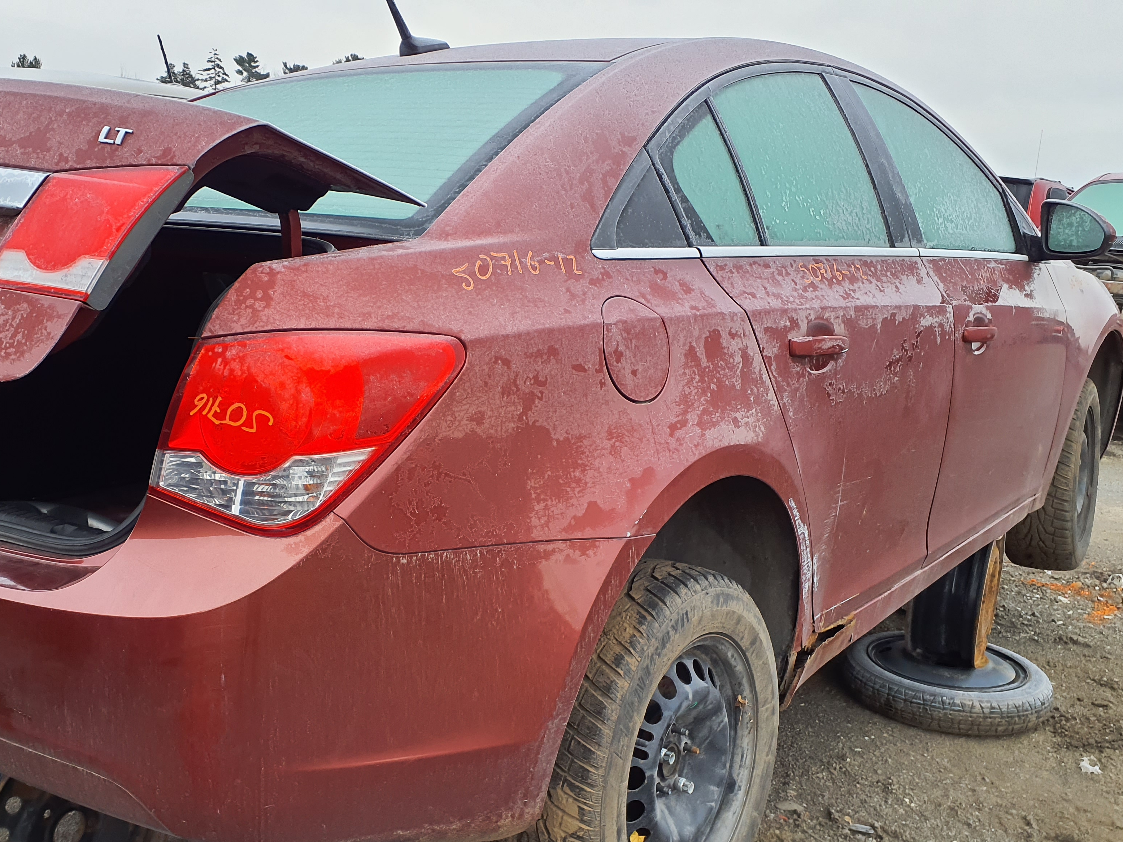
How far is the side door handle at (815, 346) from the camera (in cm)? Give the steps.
Edges: (788, 347), (848, 345)
Real span ≈ 10.4 cm
Apparent span = √((848 - 788)² + (347 - 345)²) = 60 px
Focal length ≈ 1100 px
Distance = focal length × real span / apparent span = 1100 × 10.4 / 60 = 190.7 cm
